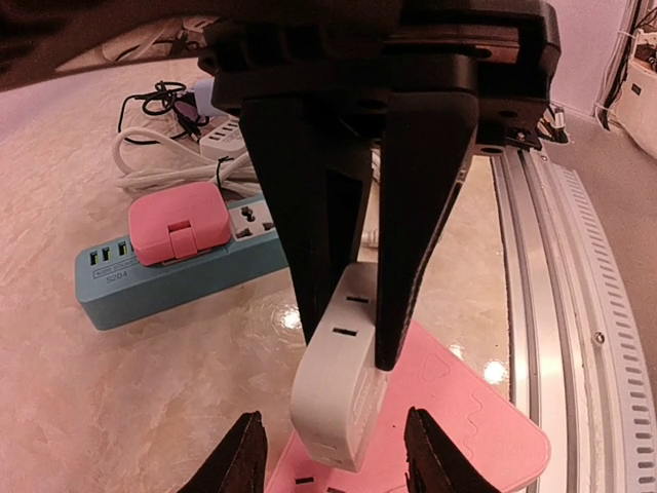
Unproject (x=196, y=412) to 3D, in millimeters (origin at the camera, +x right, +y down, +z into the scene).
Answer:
(-72, 89, 174)

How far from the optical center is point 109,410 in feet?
0.543

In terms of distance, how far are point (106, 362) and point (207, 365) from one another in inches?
2.67

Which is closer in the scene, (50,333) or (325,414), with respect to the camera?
(325,414)

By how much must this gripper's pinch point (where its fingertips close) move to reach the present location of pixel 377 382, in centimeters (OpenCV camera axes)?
(1.4, -0.8, 1.4)

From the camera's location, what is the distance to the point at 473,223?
12.03 inches

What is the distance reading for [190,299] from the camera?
0.225 meters

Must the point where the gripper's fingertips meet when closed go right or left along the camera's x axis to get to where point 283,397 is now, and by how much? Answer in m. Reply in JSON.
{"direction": "left", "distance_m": 0.026}

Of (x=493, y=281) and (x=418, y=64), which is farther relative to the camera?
(x=493, y=281)

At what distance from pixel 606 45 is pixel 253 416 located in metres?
0.848

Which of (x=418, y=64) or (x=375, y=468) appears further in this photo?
(x=375, y=468)

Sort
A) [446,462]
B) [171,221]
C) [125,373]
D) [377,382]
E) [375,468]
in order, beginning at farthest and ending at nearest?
[171,221] > [125,373] > [375,468] > [377,382] > [446,462]

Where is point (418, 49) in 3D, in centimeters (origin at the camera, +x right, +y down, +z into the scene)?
(2.0, -4.4, 7.1)

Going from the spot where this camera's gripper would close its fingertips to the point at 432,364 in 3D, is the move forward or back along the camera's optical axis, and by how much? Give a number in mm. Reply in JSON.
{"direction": "forward", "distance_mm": 68}

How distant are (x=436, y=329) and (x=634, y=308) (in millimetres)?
201

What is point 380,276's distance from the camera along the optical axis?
90mm

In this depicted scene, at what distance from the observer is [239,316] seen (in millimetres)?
222

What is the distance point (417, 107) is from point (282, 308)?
0.583ft

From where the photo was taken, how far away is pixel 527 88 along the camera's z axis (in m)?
0.077

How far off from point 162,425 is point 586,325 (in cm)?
29.6

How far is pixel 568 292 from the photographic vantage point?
0.250m

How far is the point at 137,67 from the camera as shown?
0.621m

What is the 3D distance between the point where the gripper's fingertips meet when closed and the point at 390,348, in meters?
0.028

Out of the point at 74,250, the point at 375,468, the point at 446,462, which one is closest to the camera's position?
the point at 446,462

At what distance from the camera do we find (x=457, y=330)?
22.4 centimetres

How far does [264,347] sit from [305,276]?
4.87 inches

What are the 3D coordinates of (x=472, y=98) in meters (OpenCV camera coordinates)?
(0.031, -0.032, 0.069)
